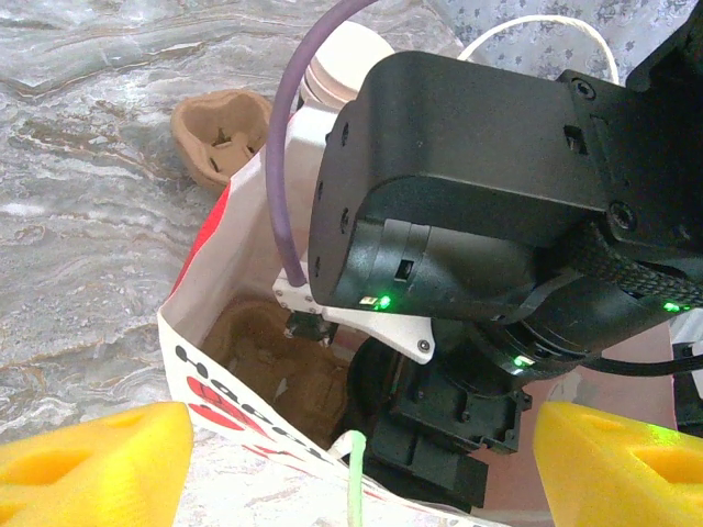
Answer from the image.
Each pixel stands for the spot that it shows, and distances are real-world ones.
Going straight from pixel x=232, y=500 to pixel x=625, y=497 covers 34.5 cm.
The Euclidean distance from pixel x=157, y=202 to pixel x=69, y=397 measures 18.9 cm.
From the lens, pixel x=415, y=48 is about 67.0 cm away.
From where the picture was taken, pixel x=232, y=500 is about 33.9 cm away.
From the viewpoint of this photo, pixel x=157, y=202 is 42.0 cm away.
